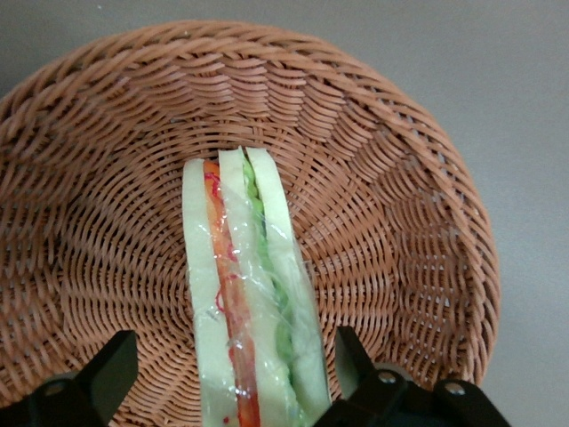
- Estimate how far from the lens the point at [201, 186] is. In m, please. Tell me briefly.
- Around 0.158 metres.
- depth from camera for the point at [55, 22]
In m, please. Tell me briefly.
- Roughly 0.197 metres.
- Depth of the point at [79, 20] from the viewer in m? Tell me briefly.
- The depth is 0.197 metres.
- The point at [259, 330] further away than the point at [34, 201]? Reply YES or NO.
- NO
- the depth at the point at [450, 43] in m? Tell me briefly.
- Roughly 0.210 metres.
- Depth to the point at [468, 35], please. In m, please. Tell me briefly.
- It's 0.210 metres away.
